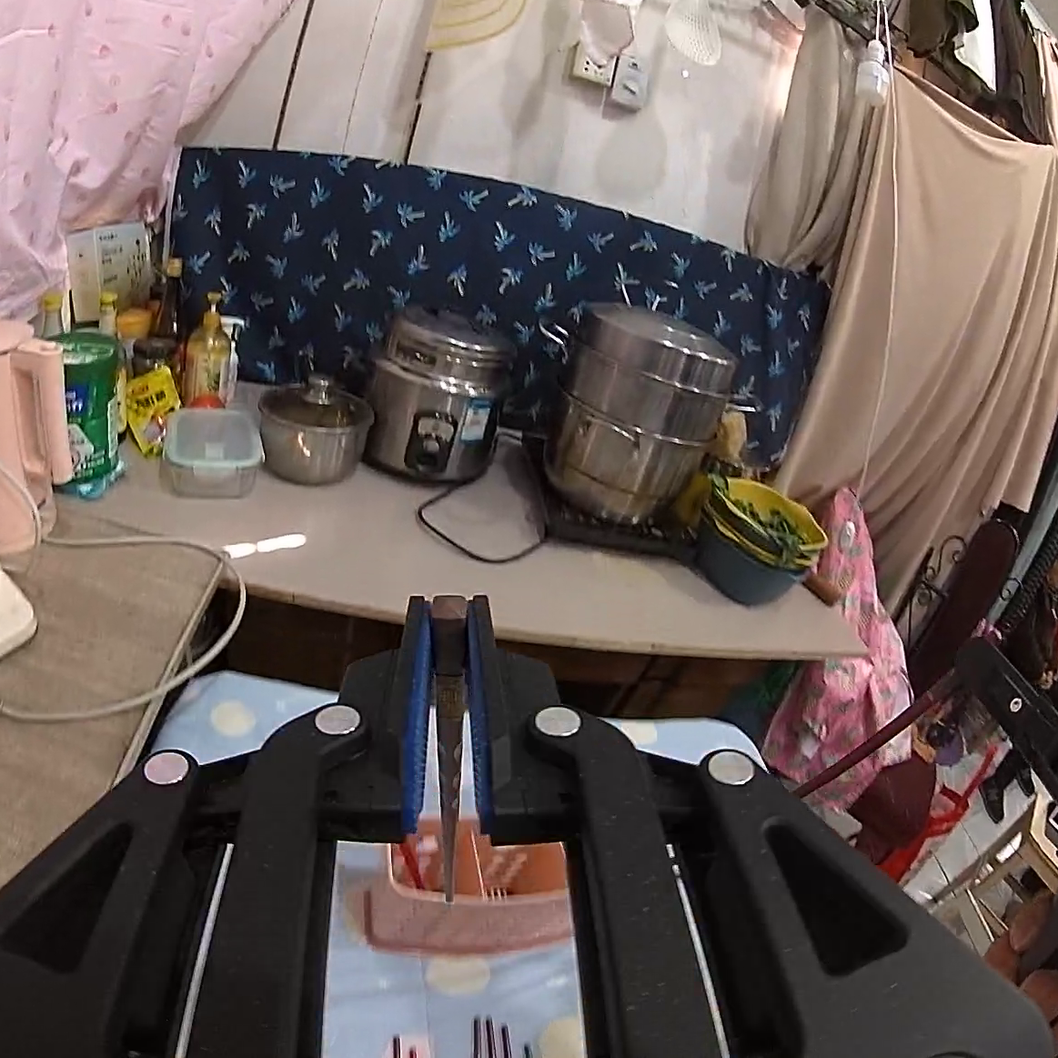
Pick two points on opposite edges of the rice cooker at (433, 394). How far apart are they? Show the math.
True span: about 22.0 cm
Opposite edges: (370, 384), (502, 406)
Span in pixels = sqrt((502 - 370)^2 + (406 - 384)^2) = 134 px
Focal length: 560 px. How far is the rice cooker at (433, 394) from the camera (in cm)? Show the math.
Distance = focal length * true span / span in pixels = 560 * 22.0 / 134 = 91.9 cm
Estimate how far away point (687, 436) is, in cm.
81.4
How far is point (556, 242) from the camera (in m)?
1.025
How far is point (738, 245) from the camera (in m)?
1.141
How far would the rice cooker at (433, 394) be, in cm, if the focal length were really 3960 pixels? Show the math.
Distance = focal length * true span / span in pixels = 3960 * 22.0 / 134 = 650.1 cm
